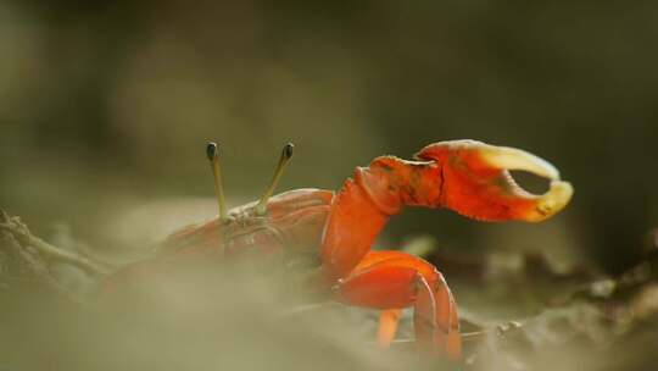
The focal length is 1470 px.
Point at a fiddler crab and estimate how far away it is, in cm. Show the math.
Position in the image: (367, 217)
Opposite edges: (104, 283), (568, 199)
Span in pixels = sqrt((568 - 104)^2 + (283 - 199)^2) = 472 px
Physical span ≈ 5.0 cm
Depth = focal length * physical span / span in pixels = 1470 * 5.0 / 472 = 15.6 cm
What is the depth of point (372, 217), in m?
0.157
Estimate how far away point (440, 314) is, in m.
0.150
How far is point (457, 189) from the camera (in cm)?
14.8
